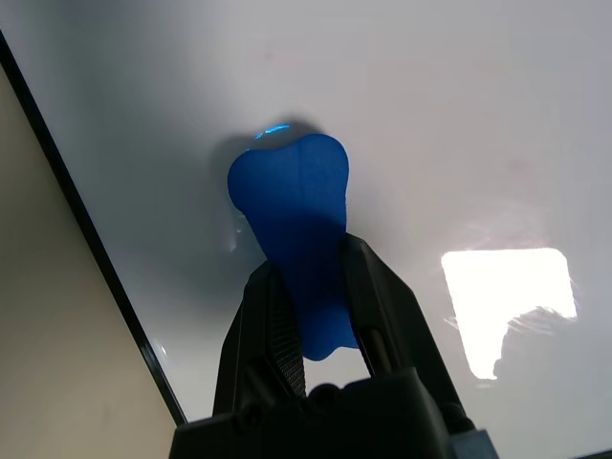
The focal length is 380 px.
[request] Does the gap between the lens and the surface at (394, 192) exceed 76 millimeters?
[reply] Yes
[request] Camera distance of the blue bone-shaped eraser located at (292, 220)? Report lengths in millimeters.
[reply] 126 millimeters
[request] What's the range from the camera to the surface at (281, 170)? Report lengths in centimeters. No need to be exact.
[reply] 12 centimeters
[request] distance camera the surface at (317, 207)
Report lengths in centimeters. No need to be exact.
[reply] 12 centimeters
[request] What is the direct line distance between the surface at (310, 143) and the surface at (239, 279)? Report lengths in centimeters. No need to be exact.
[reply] 7 centimeters
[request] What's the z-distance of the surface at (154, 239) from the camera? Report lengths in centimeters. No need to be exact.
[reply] 15 centimeters
